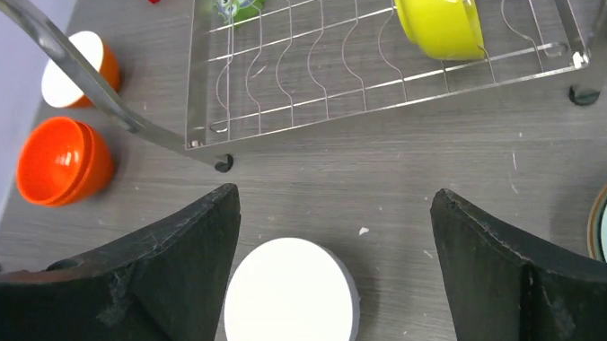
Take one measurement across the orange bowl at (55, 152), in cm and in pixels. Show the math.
True span ≈ 11.1 cm
Opposite edges: (37, 204), (68, 118)
Apparent span = √((68 - 37)² + (204 - 118)²) = 91 px
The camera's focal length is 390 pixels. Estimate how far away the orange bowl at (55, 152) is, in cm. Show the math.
Depth = focal length · true span / apparent span = 390 · 11.1 / 91 = 47.6 cm
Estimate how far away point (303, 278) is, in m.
0.318
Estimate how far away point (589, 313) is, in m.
0.056
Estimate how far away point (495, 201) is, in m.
0.341
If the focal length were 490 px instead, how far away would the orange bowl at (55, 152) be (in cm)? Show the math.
Depth = focal length · true span / apparent span = 490 · 11.1 / 91 = 59.8 cm
